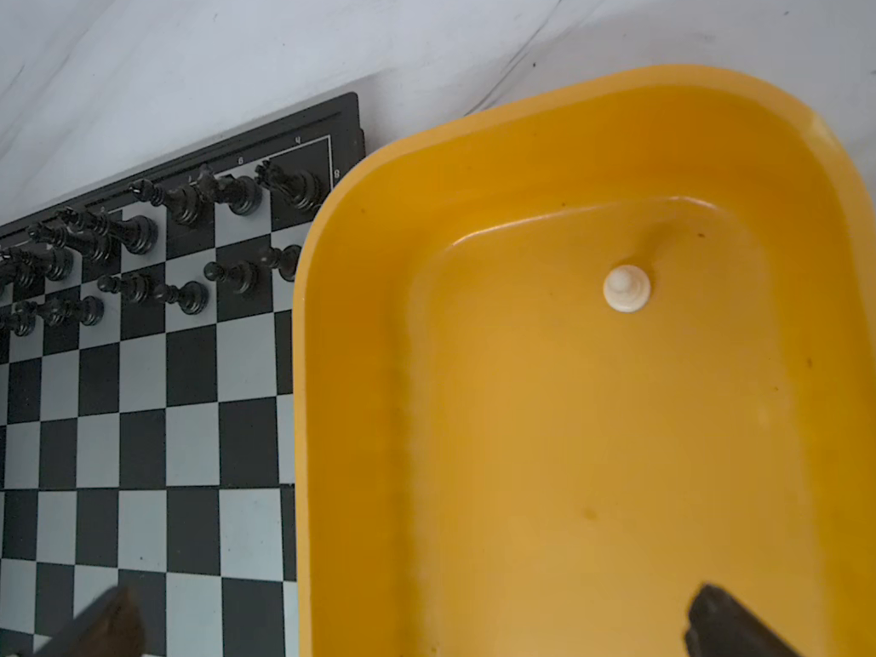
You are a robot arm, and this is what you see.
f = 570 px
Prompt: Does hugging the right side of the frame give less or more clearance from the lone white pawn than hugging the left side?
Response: less

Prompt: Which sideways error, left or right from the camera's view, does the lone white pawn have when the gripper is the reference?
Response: right

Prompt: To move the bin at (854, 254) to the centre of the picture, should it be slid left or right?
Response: left

